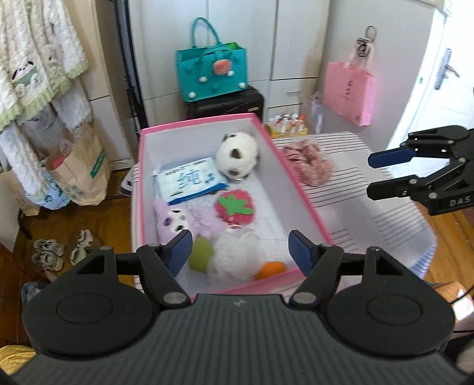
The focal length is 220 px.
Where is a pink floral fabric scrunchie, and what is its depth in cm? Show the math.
Pixel: (308, 165)
Edges: (296, 141), (324, 184)
Span in the image = sqrt((324 - 296)**2 + (184 - 141)**2) = 51 px
True span ~ 10.4 cm
Distance from the camera = focal length * true span / span in the image = 220 * 10.4 / 51 = 44.9 cm
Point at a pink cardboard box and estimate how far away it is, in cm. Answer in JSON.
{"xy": [299, 192], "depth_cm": 28.1}
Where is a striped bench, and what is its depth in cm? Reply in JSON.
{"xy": [370, 219], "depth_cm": 37.4}
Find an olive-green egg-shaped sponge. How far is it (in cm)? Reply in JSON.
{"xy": [201, 258], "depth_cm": 27.9}
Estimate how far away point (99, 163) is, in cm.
94.3
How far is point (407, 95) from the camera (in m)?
0.67
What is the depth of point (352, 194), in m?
0.42
